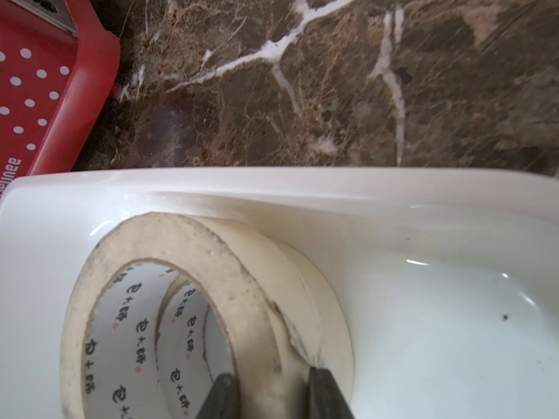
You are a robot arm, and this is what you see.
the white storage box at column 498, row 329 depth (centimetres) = 12
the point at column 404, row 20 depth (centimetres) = 14
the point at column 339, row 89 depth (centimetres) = 16
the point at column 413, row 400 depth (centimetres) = 13
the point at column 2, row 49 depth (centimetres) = 20
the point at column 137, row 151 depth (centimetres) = 25
